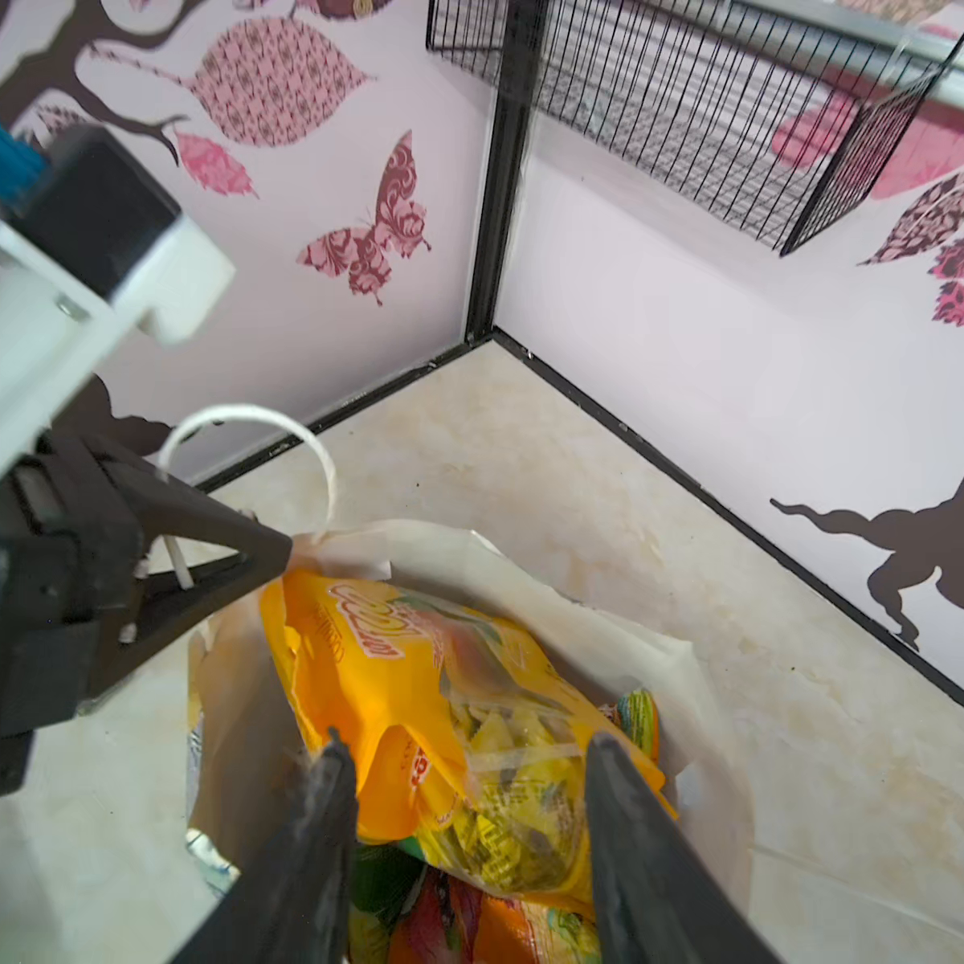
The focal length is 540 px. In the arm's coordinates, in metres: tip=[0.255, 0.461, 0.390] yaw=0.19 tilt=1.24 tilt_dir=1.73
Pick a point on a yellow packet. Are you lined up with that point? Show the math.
Yellow packet: pixel (465, 728)
Going straight down, the gripper lands at: (407, 928)
Gap right in the image ≈ 0.013 m
Gap up in the image ≈ 0.040 m
Image right, in the arm's axes = (cos(yaw), sin(yaw)) = (cos(0.19), sin(0.19)) = (0.982, 0.189)
Image up, in the arm's axes = (-sin(yaw), cos(yaw)) = (-0.189, 0.982)
Move = gap right × image right + gap up × image up = 0.013 × (0.982, 0.189) + 0.040 × (-0.189, 0.982) = (0.005, 0.042) m
New position = tip + move = (0.255, 0.461) + (0.005, 0.042) = (0.260, 0.503) m
Length of the move = √(0.005² + 0.042²) = 0.042 m
Lined up (within 0.02 m)? 0.042 ≥ 0.02, so no
